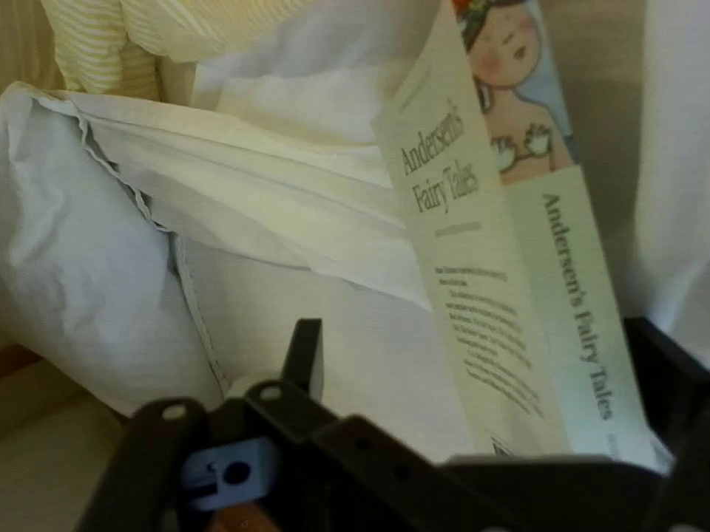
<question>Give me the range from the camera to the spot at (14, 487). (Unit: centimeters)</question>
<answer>98.4 centimeters</answer>
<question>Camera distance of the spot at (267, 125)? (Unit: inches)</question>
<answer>13.7 inches</answer>
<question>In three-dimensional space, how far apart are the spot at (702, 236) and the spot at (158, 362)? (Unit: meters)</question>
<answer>0.603 meters</answer>
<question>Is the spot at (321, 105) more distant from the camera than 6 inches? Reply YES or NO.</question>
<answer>YES</answer>
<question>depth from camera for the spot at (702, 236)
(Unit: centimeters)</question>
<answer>14.5 centimeters</answer>
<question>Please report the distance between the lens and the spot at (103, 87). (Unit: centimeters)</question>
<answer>47.5 centimeters</answer>
